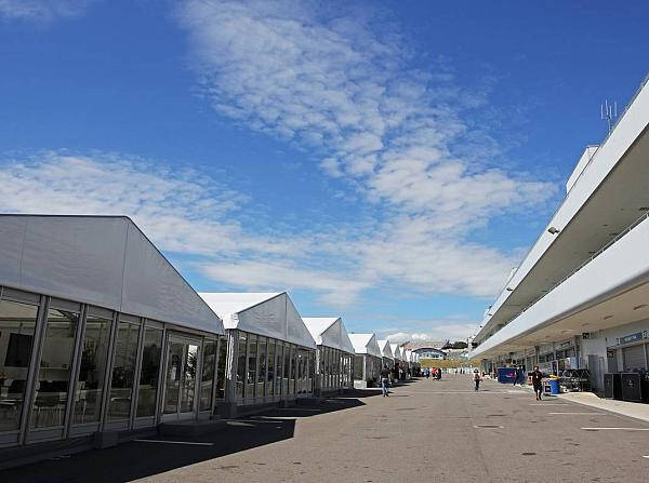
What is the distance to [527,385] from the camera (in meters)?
52.9

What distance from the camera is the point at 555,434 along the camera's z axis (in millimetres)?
14789

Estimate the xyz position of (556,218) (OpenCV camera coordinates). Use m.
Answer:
(10.86, -1.06, 27.97)

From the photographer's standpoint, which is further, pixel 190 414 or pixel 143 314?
pixel 190 414

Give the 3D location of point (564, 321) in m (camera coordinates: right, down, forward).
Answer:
(11.75, 3.93, 29.31)

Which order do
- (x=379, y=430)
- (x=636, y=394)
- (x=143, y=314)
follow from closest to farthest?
(x=143, y=314)
(x=379, y=430)
(x=636, y=394)

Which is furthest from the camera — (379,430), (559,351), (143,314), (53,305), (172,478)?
(559,351)

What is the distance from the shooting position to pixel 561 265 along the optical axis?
36594 mm

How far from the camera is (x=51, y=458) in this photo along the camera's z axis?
1017 centimetres

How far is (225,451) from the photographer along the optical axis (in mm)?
11734

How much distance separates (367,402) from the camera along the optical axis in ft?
95.3

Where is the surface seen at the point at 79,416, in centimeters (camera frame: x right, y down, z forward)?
(-462, 330, 1127)

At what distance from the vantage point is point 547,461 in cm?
1045

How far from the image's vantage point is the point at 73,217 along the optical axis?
11180mm

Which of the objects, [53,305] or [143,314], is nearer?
[53,305]

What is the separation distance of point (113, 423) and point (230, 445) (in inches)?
97.6

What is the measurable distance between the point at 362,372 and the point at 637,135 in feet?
119

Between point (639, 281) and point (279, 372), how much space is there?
1371 cm

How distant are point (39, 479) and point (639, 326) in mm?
25794

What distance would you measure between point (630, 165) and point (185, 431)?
15.0 metres

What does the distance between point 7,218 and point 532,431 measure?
13.2 m

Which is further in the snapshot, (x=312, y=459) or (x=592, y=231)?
(x=592, y=231)

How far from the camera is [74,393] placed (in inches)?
436
